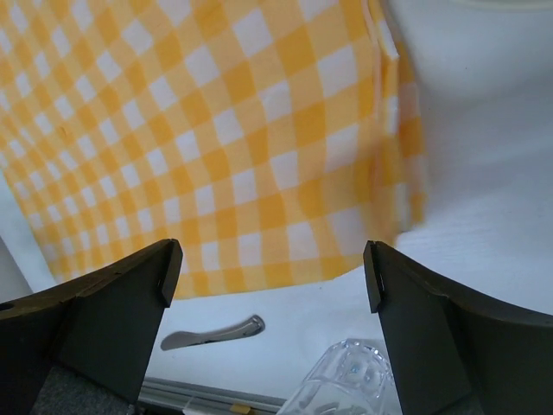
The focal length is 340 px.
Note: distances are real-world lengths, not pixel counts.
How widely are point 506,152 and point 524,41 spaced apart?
0.056 metres

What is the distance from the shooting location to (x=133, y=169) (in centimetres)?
35.8

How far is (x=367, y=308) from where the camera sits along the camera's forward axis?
275 millimetres

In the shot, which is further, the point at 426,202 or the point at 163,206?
the point at 163,206

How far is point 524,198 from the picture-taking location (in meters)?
0.191

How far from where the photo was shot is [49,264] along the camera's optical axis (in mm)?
534

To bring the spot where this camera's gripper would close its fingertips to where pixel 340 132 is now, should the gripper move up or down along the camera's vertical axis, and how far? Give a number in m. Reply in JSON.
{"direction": "up", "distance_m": 0.066}

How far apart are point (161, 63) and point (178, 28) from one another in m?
0.035

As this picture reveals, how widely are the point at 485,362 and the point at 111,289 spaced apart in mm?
94

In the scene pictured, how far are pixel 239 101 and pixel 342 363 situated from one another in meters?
0.247

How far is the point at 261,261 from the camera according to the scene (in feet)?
0.973

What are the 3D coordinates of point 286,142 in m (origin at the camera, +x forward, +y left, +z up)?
(0.249, -0.002, 0.046)

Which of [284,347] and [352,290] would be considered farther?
[284,347]

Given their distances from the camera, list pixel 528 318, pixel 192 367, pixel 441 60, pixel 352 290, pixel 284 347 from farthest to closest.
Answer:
pixel 192 367, pixel 284 347, pixel 352 290, pixel 441 60, pixel 528 318

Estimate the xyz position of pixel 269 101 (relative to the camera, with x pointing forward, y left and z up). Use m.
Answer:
(0.247, 0.011, 0.075)

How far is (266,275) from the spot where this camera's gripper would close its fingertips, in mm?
156

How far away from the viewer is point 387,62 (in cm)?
19.4

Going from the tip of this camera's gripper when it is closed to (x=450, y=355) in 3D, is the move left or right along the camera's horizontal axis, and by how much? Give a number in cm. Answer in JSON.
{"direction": "right", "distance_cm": 4.4}

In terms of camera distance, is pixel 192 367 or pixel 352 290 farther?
pixel 192 367

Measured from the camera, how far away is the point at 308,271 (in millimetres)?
272

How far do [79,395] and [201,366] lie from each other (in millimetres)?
409

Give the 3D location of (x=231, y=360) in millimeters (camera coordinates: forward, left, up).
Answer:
(409, 64, -189)

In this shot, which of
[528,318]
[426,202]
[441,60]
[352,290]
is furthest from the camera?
[352,290]

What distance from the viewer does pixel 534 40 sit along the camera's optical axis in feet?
0.539

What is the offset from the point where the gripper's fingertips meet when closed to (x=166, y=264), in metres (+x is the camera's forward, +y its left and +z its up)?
(-0.009, 0.043, -0.006)

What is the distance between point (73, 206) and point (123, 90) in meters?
0.224

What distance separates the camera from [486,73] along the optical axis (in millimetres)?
178
